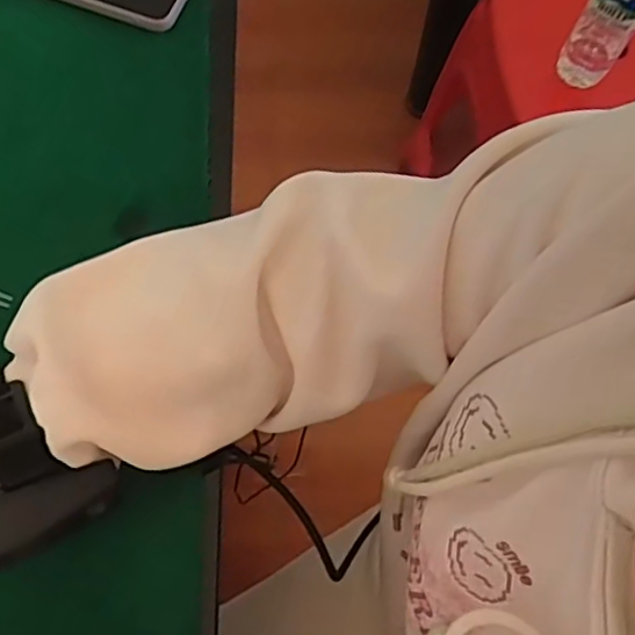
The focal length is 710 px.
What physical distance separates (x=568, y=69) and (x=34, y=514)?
0.763 meters

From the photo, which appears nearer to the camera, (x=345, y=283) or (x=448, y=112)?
(x=345, y=283)

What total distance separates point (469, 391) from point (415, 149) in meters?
0.953

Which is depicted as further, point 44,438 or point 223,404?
point 223,404

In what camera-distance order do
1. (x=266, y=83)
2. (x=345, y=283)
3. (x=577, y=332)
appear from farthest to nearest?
(x=266, y=83) > (x=345, y=283) > (x=577, y=332)

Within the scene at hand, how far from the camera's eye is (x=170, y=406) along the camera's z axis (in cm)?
37.4

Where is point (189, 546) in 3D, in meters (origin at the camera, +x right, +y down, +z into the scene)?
(-0.091, 0.163, 0.502)

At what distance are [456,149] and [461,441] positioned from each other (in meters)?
0.882

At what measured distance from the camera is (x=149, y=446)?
14.66 inches

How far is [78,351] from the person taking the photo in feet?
1.165

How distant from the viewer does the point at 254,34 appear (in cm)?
160.1

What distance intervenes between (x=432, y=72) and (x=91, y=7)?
838mm

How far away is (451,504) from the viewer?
316 mm

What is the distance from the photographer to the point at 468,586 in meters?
0.308

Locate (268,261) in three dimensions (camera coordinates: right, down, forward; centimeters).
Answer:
(-2.5, -2.9, 36.5)

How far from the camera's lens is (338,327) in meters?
0.340

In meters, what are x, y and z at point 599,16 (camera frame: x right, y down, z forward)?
(0.291, -0.311, 0.735)

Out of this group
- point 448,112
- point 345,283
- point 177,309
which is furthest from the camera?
point 448,112

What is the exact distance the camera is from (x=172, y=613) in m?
0.485

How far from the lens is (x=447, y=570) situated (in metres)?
0.315

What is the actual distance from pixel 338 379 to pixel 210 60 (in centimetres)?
26.4

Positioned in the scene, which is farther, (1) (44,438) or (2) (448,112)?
(2) (448,112)

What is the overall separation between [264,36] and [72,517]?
146.1 centimetres
